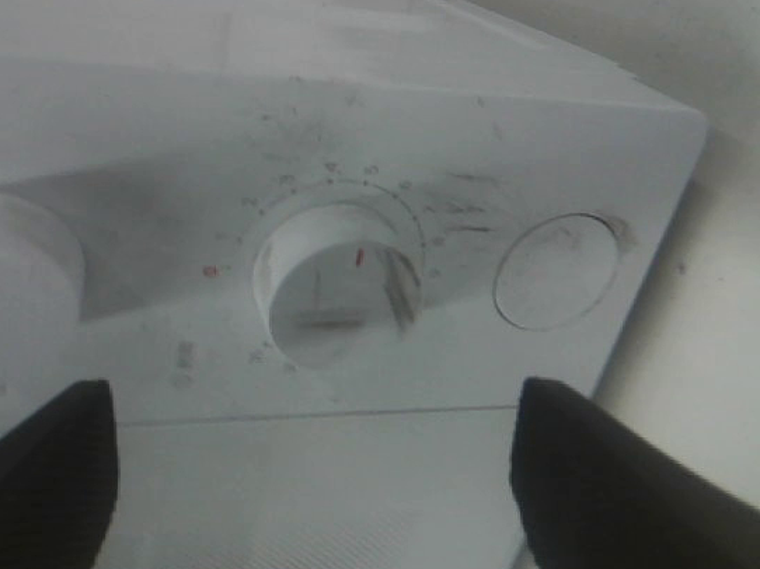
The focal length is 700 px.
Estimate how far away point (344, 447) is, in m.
0.202
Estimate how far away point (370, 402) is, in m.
0.194
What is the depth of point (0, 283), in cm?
13.2
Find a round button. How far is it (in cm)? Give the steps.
Pixel: (558, 268)
Endpoints: (495, 302), (617, 241)
Apparent span = √((617 - 495)² + (302 - 241)²) = 136 px
True span ≈ 3.5 cm
Depth = focal length · true span / apparent span = 700 · 3.5 / 136 = 18.0 cm
